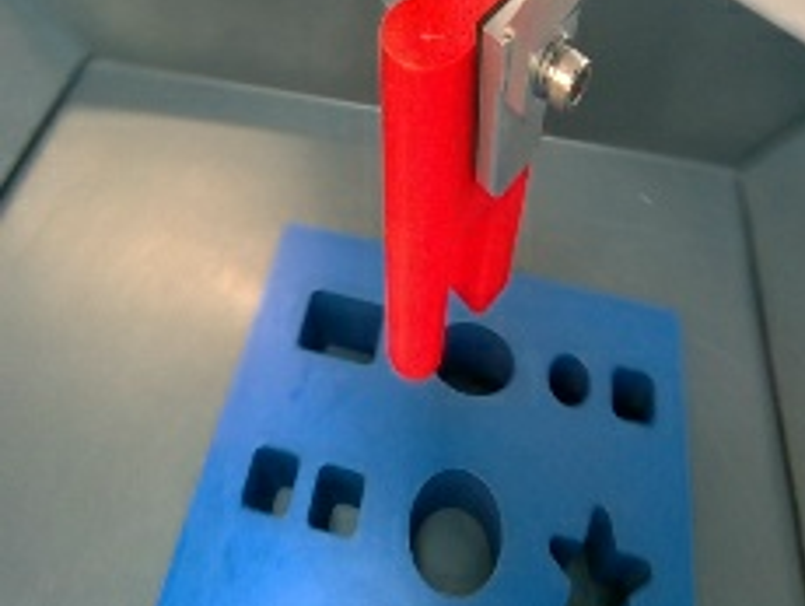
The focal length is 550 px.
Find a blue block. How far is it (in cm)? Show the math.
Position in the image: (320, 544)
Endpoints: (208, 457), (684, 457)
Size in the image = 684 - 208 = 476 px
True size ≈ 23.0 cm
Distance from the camera = focal length · true size / size in the image = 550 · 23.0 / 476 = 26.6 cm
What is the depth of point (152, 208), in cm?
38.7
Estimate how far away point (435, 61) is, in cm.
11.5
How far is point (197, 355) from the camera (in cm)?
33.8
